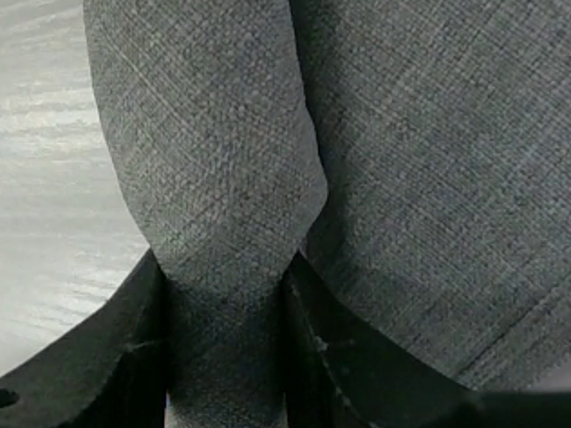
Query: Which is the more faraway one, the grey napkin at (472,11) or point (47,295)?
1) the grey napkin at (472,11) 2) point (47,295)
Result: 2) point (47,295)
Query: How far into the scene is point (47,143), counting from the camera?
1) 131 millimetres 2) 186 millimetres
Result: 2) 186 millimetres
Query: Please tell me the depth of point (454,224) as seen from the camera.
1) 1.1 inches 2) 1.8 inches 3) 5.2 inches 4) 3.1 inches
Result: 3) 5.2 inches
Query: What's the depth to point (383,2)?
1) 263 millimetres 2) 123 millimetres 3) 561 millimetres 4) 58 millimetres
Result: 2) 123 millimetres
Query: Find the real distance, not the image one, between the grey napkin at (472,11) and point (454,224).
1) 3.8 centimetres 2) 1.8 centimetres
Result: 1) 3.8 centimetres
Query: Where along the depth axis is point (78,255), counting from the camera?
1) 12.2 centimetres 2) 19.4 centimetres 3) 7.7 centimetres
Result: 2) 19.4 centimetres
